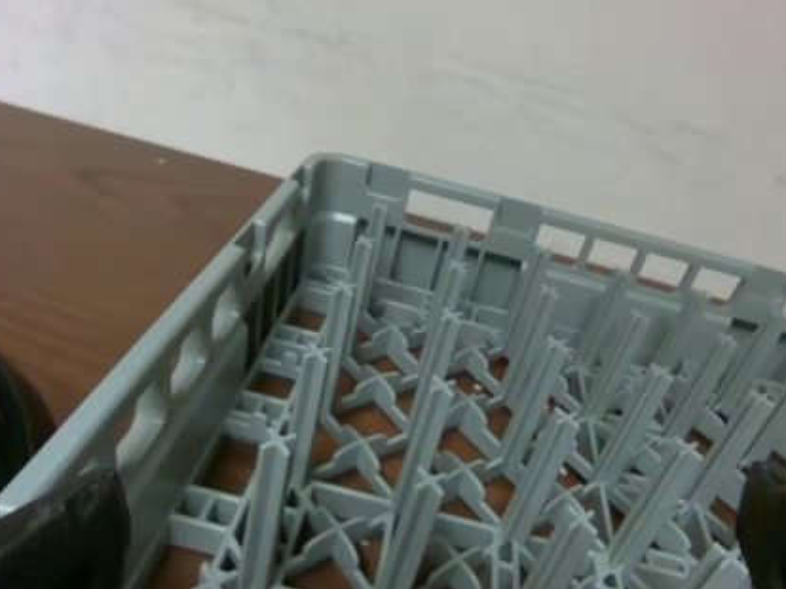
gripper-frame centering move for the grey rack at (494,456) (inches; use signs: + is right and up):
[1.4, -6.1]
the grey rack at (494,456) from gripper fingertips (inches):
10.1
